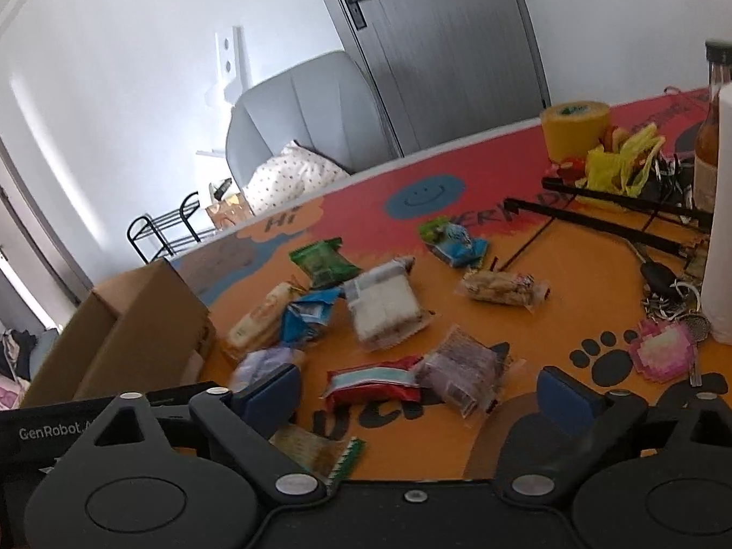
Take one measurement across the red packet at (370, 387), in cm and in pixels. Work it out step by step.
Physical size ≈ 2.4 cm
Edge pixels: (369, 366), (372, 402)
Size in the image = √((372 − 369)² + (402 − 366)²) = 36 px
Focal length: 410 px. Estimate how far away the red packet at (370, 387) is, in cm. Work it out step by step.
Depth = focal length × physical size / size in the image = 410 × 2.4 / 36 = 27.3 cm
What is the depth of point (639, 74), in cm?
85.1
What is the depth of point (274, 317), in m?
0.334
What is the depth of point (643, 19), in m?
0.699
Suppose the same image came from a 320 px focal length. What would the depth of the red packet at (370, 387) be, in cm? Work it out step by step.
Depth = focal length × physical size / size in the image = 320 × 2.4 / 36 = 21.3 cm
